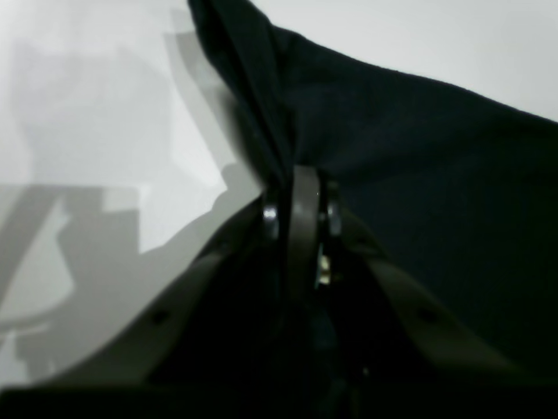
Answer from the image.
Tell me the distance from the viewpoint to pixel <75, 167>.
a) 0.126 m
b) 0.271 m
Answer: a)
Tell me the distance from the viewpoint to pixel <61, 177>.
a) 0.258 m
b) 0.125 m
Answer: b)
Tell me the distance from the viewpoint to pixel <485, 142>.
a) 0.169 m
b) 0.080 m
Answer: a)
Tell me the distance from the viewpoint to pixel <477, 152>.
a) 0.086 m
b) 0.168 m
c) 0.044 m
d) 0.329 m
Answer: b)
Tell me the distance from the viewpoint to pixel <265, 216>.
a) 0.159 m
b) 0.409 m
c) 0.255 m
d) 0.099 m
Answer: d)
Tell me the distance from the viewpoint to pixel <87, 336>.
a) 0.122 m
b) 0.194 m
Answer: a)
